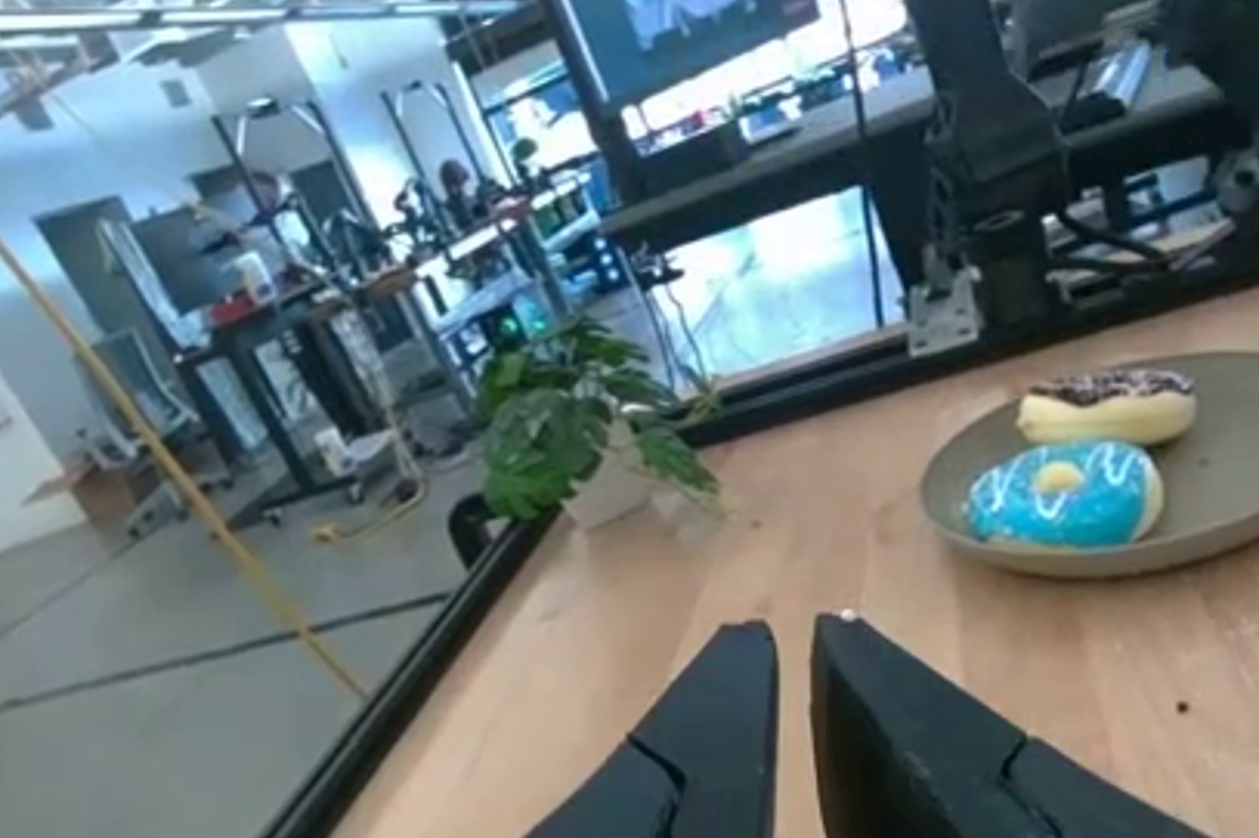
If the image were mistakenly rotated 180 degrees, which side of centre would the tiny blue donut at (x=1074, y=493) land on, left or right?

left

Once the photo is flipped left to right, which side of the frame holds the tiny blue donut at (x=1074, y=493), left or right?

left

